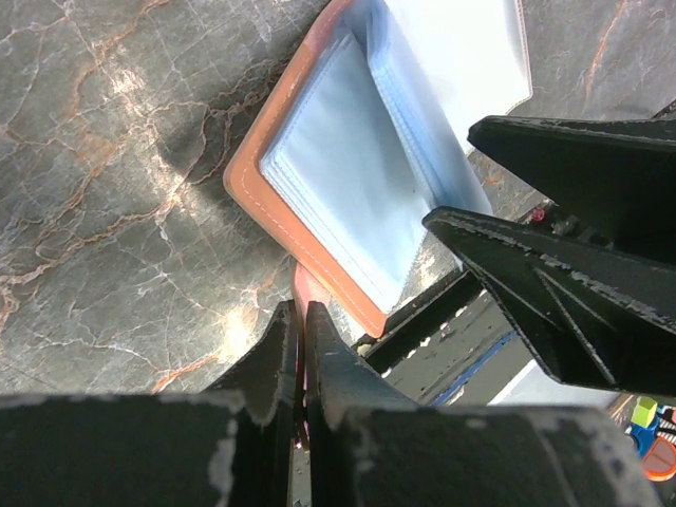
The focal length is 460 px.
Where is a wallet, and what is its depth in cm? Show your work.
Pixel: (346, 164)
Edge pixels: (303, 42), (490, 211)
Size in pixels = √((490 − 303)² + (211 − 42)²) = 252 px
True size ≈ 9.1 cm
Distance = focal length × true size / size in pixels = 460 × 9.1 / 252 = 16.6 cm
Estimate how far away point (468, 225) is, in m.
0.14
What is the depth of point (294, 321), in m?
0.12
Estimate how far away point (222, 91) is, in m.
0.15
